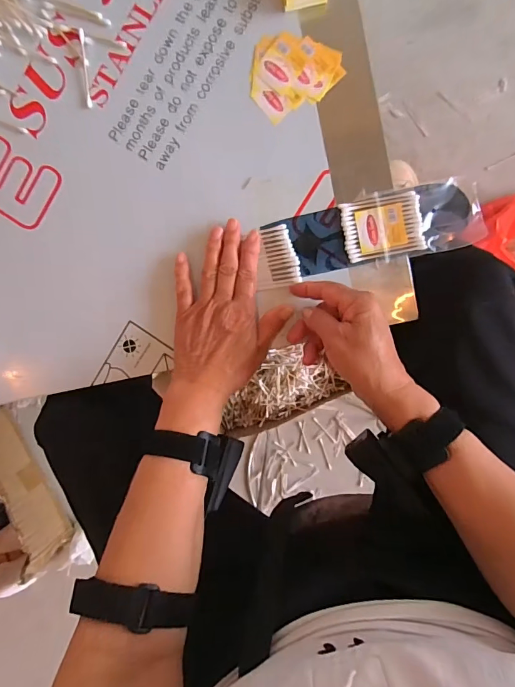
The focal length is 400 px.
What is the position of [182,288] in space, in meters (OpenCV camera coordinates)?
(-0.074, -0.054, 0.389)

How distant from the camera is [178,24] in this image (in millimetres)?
384

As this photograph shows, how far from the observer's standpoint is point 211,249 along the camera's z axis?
38.4 centimetres

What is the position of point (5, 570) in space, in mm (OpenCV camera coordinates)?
(-541, 488, 848)

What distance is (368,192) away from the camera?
0.380m

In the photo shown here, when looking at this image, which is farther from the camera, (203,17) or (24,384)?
(24,384)

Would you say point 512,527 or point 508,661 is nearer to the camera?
point 508,661

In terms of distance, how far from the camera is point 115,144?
397mm

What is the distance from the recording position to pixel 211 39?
38.2cm

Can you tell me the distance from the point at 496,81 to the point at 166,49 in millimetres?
711

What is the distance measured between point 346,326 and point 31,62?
41.0 cm

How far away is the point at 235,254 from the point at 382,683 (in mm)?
323

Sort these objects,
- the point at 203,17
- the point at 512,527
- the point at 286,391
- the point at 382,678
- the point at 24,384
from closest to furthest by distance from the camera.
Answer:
the point at 382,678 < the point at 512,527 < the point at 203,17 < the point at 24,384 < the point at 286,391

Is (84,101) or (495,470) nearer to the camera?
(495,470)

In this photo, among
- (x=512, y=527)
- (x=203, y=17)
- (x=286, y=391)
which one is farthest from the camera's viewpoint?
(x=286, y=391)

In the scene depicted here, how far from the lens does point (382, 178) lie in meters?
0.378

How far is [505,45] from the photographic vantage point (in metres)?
0.762

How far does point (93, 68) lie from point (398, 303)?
1.257 ft

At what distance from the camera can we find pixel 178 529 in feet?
0.984

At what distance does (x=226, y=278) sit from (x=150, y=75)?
0.217 m

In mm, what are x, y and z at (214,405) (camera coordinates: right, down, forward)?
(-38, 55, 352)

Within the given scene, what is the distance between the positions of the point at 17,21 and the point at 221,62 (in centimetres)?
20.7

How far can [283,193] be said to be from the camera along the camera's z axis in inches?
15.41
